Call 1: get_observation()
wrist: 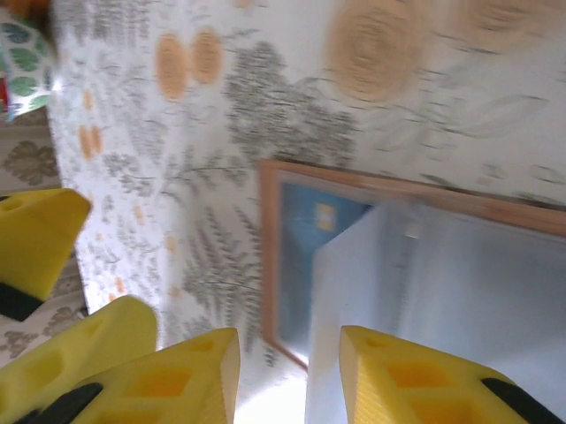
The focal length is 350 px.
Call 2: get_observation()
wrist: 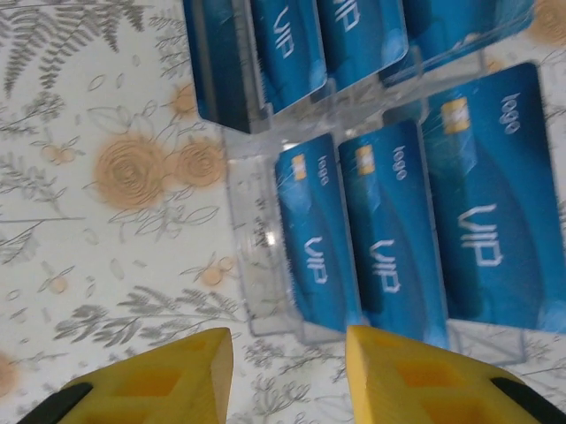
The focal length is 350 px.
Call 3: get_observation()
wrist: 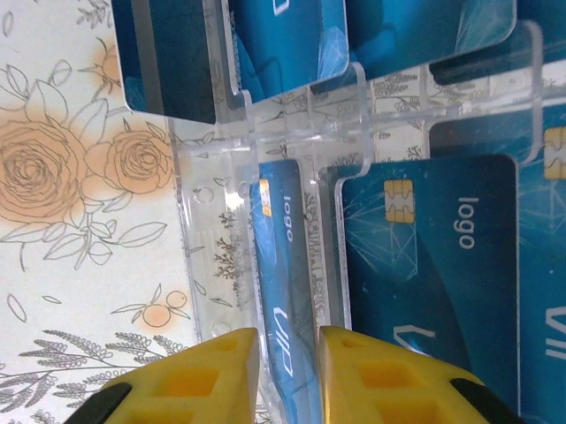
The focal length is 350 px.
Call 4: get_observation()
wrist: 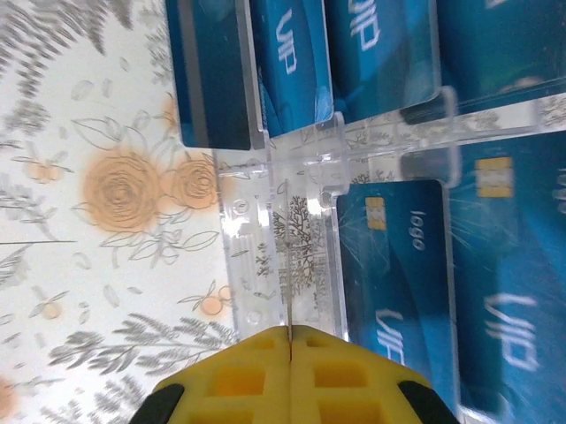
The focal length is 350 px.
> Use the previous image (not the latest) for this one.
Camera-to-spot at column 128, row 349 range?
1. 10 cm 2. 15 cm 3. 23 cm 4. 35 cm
2. 15 cm
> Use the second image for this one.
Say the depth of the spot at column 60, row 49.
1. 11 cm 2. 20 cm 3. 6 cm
2. 20 cm
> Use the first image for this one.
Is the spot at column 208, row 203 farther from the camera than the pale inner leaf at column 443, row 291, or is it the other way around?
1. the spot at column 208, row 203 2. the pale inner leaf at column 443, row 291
1. the spot at column 208, row 203
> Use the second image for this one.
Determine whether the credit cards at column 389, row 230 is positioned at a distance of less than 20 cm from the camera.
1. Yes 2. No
1. Yes
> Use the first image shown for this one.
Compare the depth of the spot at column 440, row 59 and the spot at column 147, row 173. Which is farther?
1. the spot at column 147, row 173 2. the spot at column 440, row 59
1. the spot at column 147, row 173
